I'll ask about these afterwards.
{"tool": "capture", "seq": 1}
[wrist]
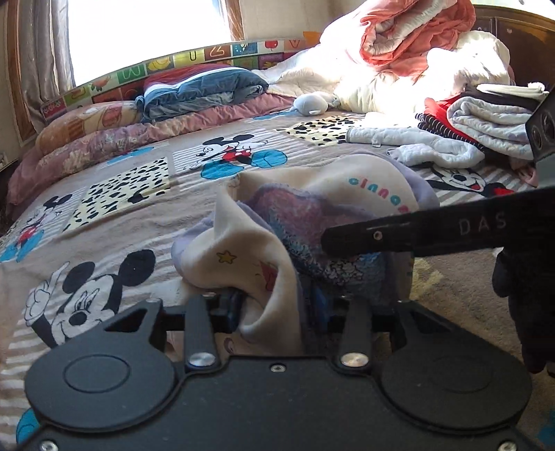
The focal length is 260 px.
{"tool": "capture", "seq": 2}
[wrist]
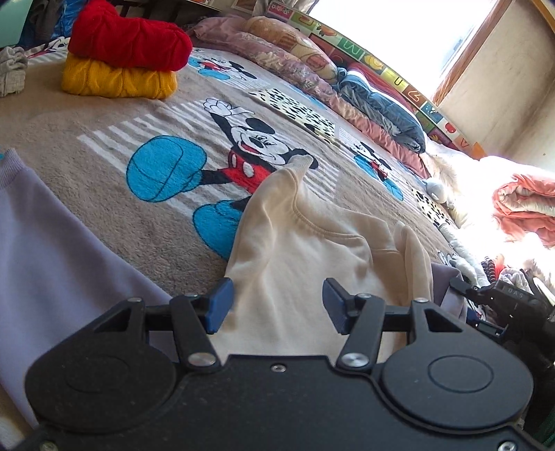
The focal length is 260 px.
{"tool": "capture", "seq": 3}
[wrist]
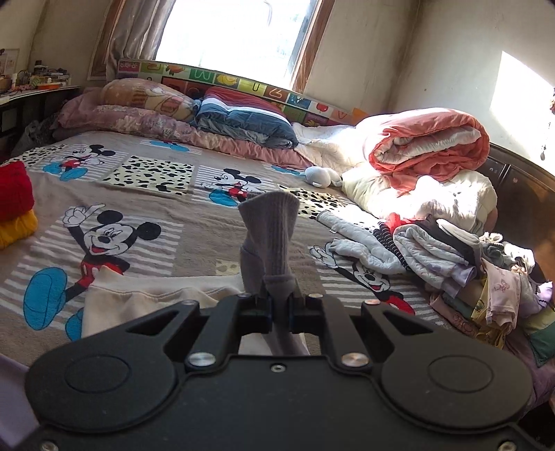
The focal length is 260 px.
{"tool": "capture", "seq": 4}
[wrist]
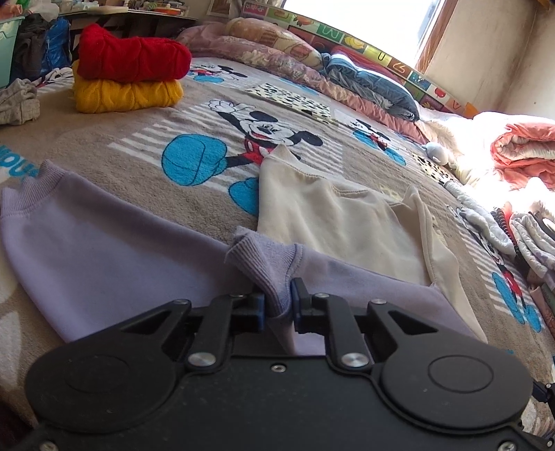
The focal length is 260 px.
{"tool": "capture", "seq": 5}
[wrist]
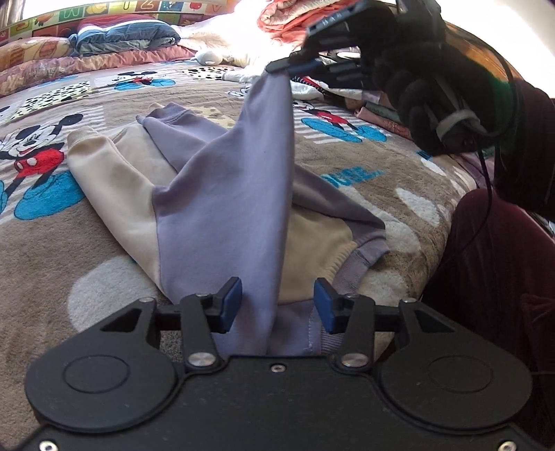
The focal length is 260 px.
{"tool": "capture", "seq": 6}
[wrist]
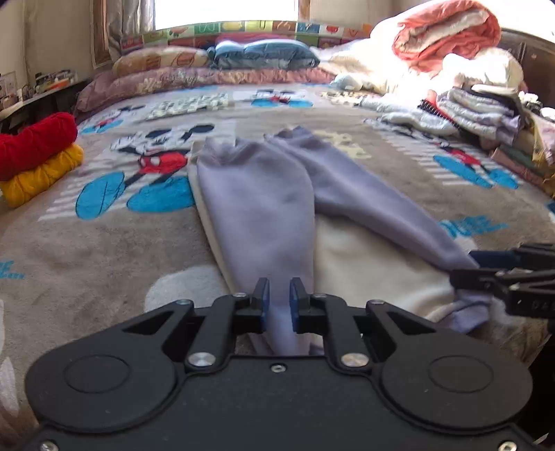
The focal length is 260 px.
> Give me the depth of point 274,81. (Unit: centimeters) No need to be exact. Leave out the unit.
117
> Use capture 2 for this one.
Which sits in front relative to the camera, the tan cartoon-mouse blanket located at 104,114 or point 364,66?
tan cartoon-mouse blanket located at 104,114
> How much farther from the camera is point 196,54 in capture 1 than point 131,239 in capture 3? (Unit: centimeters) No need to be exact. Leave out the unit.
75
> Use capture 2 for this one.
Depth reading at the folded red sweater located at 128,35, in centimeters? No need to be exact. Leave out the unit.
23
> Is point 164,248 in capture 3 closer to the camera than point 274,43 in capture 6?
yes
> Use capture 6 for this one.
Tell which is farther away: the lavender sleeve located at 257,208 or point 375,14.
point 375,14
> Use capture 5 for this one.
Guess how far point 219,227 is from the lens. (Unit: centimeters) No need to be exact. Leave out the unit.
18
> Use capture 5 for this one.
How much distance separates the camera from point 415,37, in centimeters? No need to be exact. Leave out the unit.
16
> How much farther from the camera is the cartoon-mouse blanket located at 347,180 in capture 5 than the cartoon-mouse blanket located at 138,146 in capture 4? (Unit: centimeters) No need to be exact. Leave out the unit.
7
